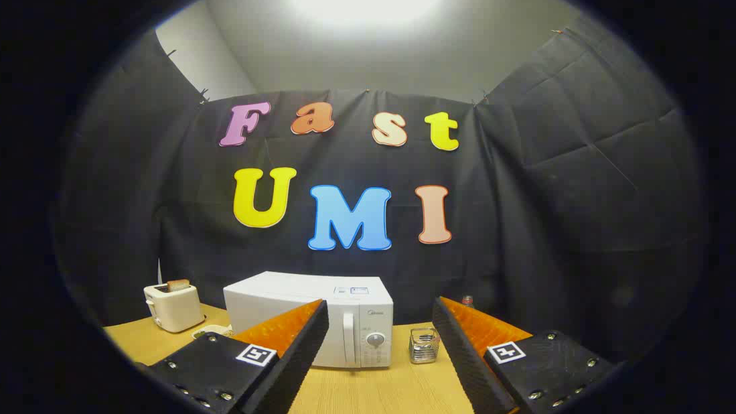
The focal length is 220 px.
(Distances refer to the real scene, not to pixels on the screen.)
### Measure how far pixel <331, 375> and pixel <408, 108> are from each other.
About 137.0cm.

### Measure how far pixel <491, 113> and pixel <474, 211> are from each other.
About 62.6cm.

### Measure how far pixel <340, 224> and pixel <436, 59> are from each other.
About 220.1cm.

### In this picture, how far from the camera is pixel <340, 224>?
About 91.2cm.

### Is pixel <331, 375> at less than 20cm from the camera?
No.

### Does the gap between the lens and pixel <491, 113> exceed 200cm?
No.

